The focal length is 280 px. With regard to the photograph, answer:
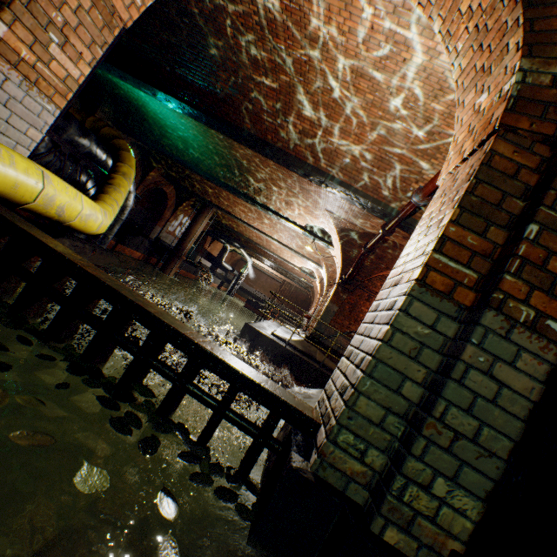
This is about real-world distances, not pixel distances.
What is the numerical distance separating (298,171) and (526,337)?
6820 millimetres

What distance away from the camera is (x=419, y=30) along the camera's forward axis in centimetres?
330

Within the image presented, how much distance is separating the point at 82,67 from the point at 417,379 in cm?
358

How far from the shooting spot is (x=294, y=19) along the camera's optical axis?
413 centimetres

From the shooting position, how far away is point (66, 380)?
5.71 ft

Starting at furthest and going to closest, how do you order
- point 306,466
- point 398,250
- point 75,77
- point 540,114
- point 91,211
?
1. point 398,250
2. point 91,211
3. point 75,77
4. point 540,114
5. point 306,466

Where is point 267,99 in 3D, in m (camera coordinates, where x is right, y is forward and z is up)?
(-0.24, 6.04, 3.88)

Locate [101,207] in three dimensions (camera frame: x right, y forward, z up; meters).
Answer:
(-2.22, 3.49, 0.89)

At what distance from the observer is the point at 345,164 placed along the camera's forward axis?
6.39 m

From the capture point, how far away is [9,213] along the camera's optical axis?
2.06 meters

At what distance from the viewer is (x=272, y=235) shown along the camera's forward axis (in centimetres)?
1691

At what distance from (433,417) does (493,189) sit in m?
1.23

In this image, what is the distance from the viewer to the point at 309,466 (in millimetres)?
1396

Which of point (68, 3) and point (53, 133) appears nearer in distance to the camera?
point (68, 3)

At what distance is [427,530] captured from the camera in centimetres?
117

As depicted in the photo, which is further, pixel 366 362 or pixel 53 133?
pixel 53 133

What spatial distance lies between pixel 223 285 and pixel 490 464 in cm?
3850

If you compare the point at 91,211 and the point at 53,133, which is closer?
the point at 91,211

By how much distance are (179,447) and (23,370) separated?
1114 millimetres

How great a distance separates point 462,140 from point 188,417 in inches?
114

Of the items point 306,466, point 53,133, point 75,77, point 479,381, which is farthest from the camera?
point 53,133

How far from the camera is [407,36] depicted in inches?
135

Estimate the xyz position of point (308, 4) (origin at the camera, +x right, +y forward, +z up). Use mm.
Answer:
(408, 3783, 3718)
